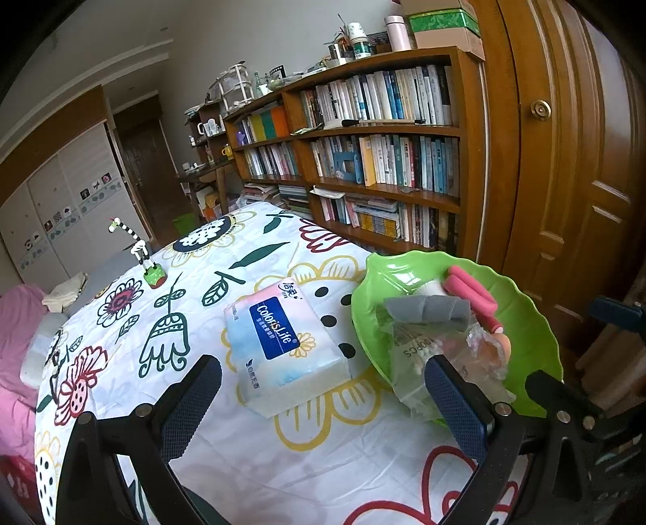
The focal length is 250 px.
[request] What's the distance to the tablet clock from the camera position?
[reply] tablet clock not visible
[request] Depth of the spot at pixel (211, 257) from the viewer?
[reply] roughly 450 millimetres
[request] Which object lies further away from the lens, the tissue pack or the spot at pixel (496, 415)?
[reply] the tissue pack
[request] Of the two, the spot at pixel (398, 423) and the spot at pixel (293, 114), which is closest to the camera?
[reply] the spot at pixel (398, 423)
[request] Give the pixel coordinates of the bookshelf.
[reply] (384, 162)
